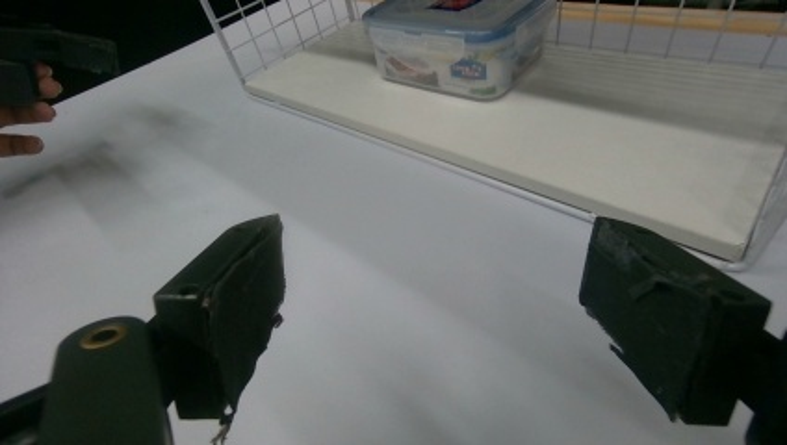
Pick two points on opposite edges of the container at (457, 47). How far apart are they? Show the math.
Physical span ≈ 12.1 cm
Opposite edges: (375, 50), (541, 50)
Apparent span = 541 - 375 = 166 px
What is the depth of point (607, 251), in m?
0.084
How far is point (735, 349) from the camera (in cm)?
6.2
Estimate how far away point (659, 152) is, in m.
0.214
